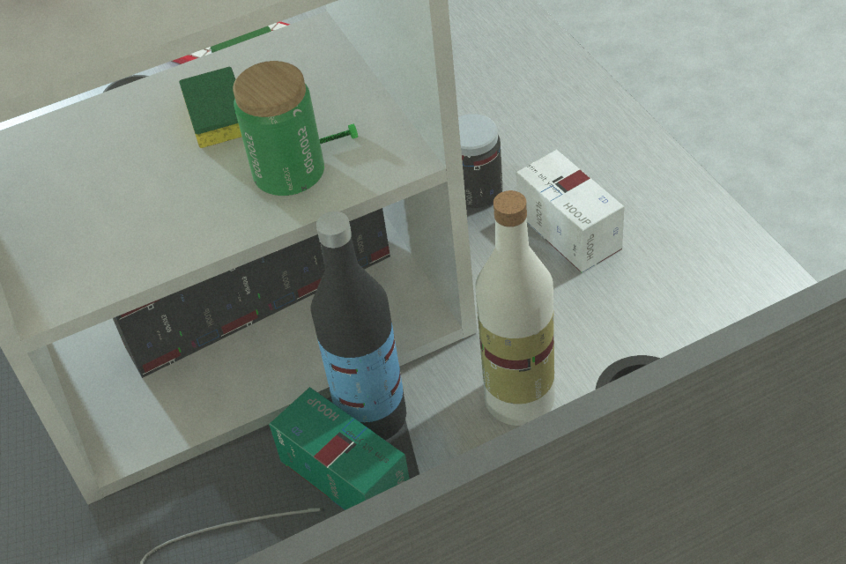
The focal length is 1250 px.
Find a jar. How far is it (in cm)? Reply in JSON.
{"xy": [278, 128], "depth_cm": 114.0}
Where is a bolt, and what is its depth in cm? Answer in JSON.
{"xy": [341, 135], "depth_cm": 125.0}
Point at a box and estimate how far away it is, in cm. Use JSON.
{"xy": [336, 451], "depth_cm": 124.5}
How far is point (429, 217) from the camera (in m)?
1.34
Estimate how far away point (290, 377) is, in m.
1.38
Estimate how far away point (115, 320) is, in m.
1.34
